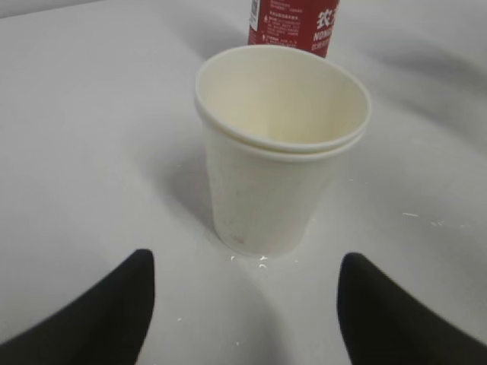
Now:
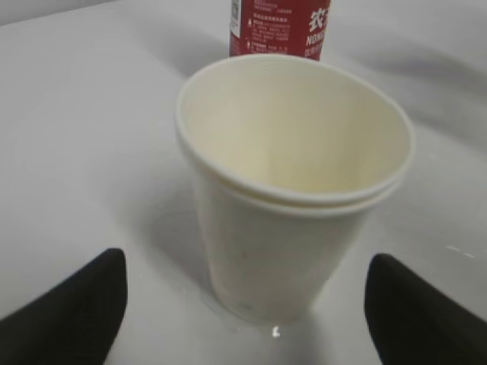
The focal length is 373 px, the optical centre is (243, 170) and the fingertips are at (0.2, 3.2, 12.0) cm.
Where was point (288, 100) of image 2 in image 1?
[284, 82]
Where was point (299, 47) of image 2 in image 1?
[307, 42]
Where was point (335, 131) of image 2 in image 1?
[319, 109]
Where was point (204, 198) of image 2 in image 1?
[212, 149]
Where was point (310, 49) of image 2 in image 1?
[317, 43]
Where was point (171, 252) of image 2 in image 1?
[183, 201]
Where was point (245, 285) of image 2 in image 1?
[240, 221]
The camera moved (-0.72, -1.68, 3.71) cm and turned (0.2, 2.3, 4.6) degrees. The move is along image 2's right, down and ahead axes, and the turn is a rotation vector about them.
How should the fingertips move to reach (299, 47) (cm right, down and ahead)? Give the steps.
Match in image 1: (307, 42)
Lens distortion: small
Without the rotation = (307, 42) rotated by (-0.2, -2.3, -4.6) degrees = (281, 40)
Shift in x = 281 − 299 = -18 px
Pixels from centre = 281 − 243 = 38 px
Depth = (focal length × move right − pixels from centre × move ahead) / shift = (373 × (-0.72) − 38 × 3.71) / (-18) = (-268.56 − 140.98) / (-18) = -409.54 / (-18) = 22.8 cm
Right of the camera = (x − centre x) × depth / focal length = (299 − 243) × 22.8 / 373 = 3.4 cm
Down from the camera = (y − centre y) × depth / focal length = (47 − 170) × 22.8 / 373 = -7.5 cm
From the fingertips = (right, down, depth) − fingertips = (3.4, -7.5, 22.8) − (0.2, 3.2, 12.0) = (3.2, -10.7, 10.8) cm
Would closing now pinch that exact spot? no
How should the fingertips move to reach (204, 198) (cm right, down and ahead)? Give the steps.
Match in image 1: (212, 149)
Lens distortion: small
Without the rotation = (212, 149) rotated by (-0.2, -2.3, -4.6) degrees = (195, 153)
Shift in y = 153 − 198 = -45 px
Pixels from centre = 153 − 170 = -17 px
Depth = (focal length × move down − pixels from centre × move ahead) / shift = (373 × (-1.68) − (-17) × 3.71) / (-45) = (-626.64 − (-63.07)) / (-45) = -563.57 / (-45) = 12.5 cm
Right of the camera = (x − centre x) × depth / focal length = (204 − 243) × 12.5 / 373 = -1.3 cm
Down from the camera = (y − centre y) × depth / focal length = (198 − 170) × 12.5 / 373 = 0.9 cm
From the fingertips = (right, down, depth) − fingertips = (-1.3, 0.9, 12.5) − (0.2, 3.2, 12.0) = (-1.5, -2.3, 0.5) cm
Would closing now pinch that exact spot? no
